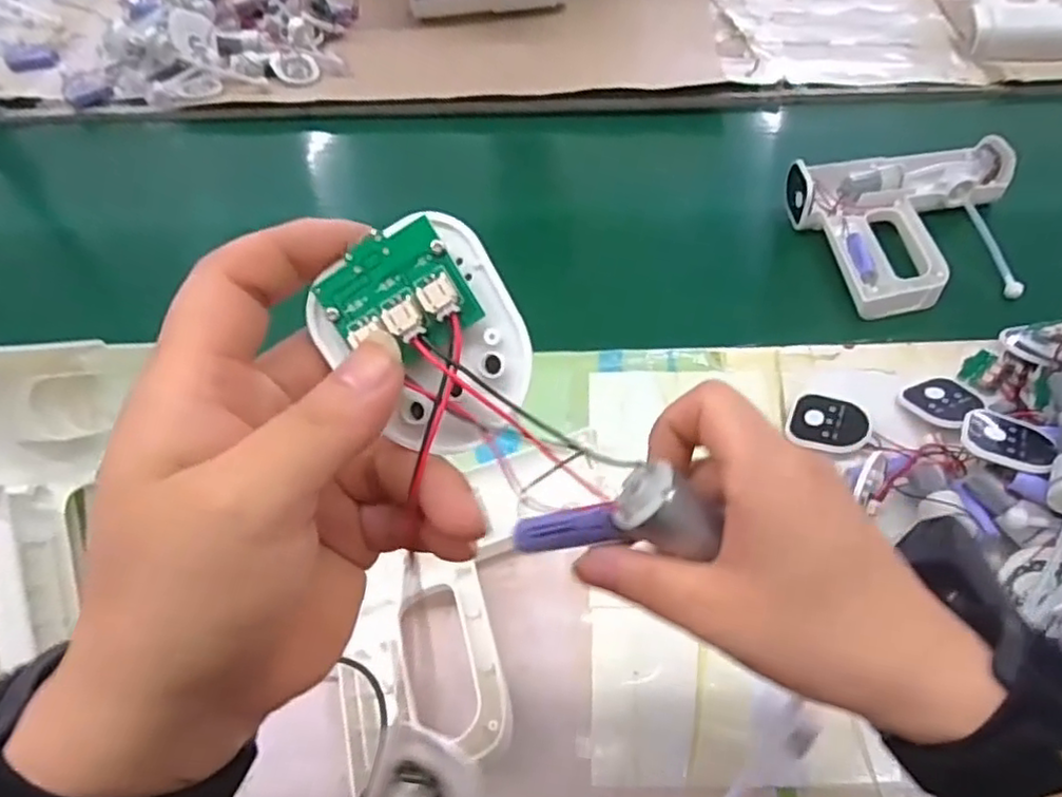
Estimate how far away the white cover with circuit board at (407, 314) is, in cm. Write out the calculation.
Opposite edges: (366, 238), (481, 440)
Physical span ≈ 5.9 cm
Span in pixels = √((481 − 366)² + (440 − 238)²) = 232 px
Focal length ≈ 680 px
Distance from the camera = focal length × physical span / span in pixels = 680 × 5.9 / 232 = 17.3 cm
